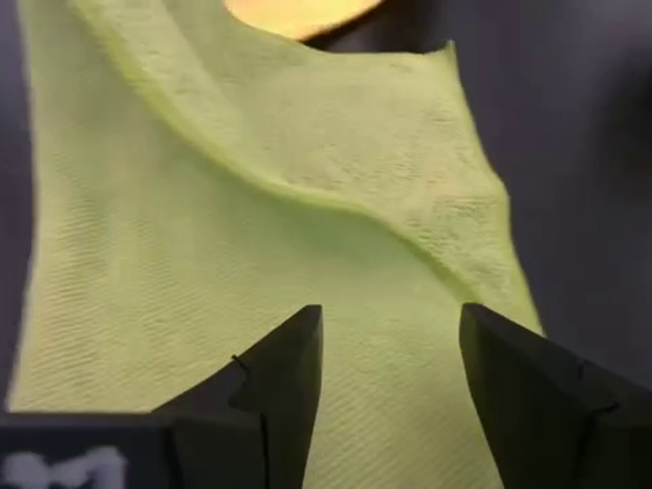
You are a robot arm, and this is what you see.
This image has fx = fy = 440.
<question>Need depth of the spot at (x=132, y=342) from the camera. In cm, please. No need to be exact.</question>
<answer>14</answer>
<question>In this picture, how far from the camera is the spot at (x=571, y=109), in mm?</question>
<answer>222</answer>
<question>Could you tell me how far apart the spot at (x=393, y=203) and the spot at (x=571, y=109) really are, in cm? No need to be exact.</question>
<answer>13</answer>
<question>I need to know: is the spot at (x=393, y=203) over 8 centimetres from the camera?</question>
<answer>yes</answer>
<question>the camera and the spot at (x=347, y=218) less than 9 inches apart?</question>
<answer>yes</answer>
